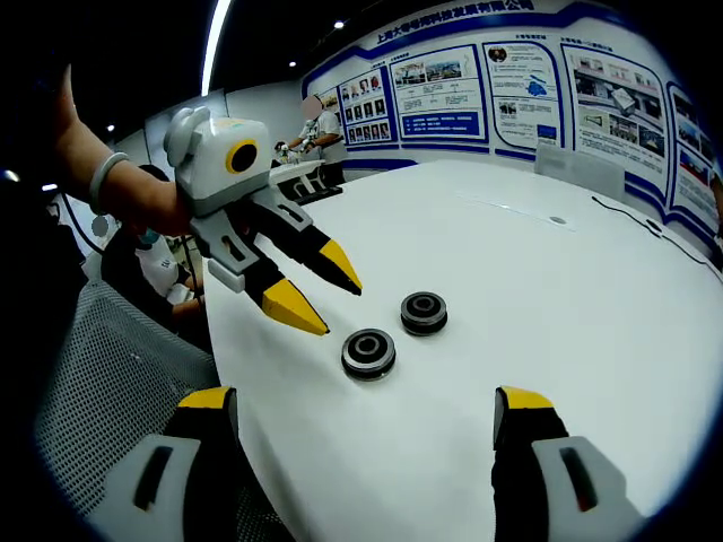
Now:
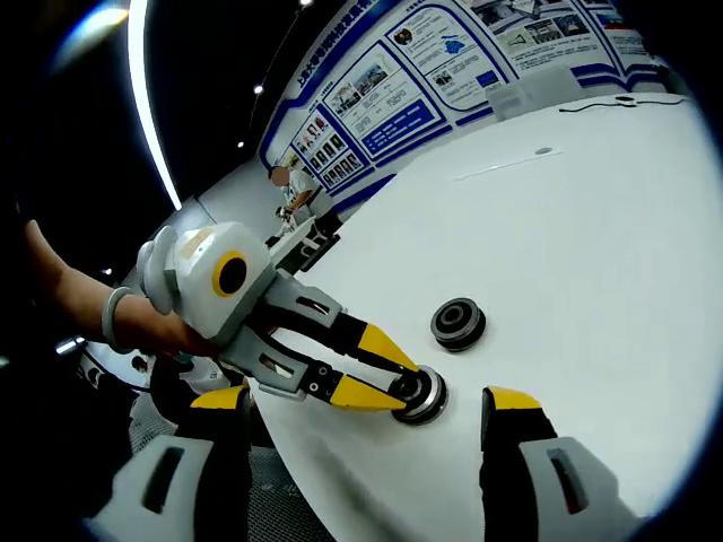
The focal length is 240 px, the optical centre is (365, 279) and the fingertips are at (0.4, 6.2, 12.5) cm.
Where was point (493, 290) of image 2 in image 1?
[462, 301]
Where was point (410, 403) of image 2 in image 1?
[360, 357]
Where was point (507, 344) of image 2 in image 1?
[462, 346]
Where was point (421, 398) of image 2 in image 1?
[371, 358]
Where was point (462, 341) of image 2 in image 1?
[422, 328]
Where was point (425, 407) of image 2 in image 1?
[371, 366]
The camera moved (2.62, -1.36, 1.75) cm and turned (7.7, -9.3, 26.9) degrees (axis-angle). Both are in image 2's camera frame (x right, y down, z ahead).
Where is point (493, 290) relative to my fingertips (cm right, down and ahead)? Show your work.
In image 1: (462, 301)
Lens distortion: too large to triangulate
Depth ≈ 19.2 cm
Right of the camera ≈ 11.3 cm
Down from the camera ≈ 1.0 cm
From the fingertips = (right, down, depth) - fingertips = (11.3, 1.0, 19.2) - (0.4, 6.2, 12.5) = (10.9, -5.2, 6.7) cm
Between the fingers? no
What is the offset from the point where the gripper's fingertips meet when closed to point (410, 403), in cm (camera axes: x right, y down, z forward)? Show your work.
In image 1: (360, 357)
Lens distortion: too large to triangulate
Depth ≈ 13.9 cm
Right of the camera ≈ 2.9 cm
Down from the camera ≈ 8.1 cm
From the fingertips = (right, down, depth) - fingertips = (2.9, 8.1, 13.9) - (0.4, 6.2, 12.5) = (2.5, 1.9, 1.4) cm
Between the fingers? no
